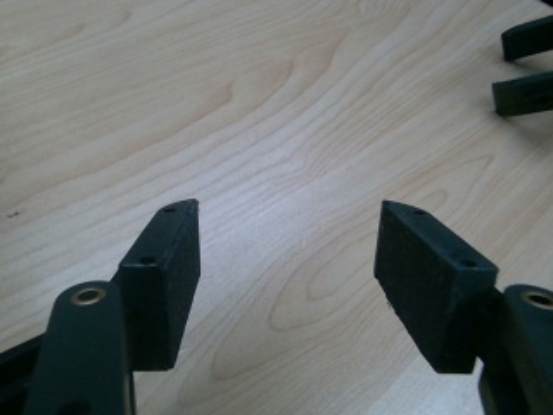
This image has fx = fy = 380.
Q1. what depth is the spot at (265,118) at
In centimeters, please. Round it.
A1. 22cm from the camera.

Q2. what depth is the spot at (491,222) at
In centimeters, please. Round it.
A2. 21cm from the camera.

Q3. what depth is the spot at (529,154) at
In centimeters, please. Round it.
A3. 24cm from the camera.

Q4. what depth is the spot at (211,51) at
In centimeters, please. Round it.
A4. 24cm from the camera.

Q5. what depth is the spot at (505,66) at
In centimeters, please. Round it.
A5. 30cm from the camera.

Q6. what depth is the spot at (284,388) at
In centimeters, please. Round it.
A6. 14cm from the camera.

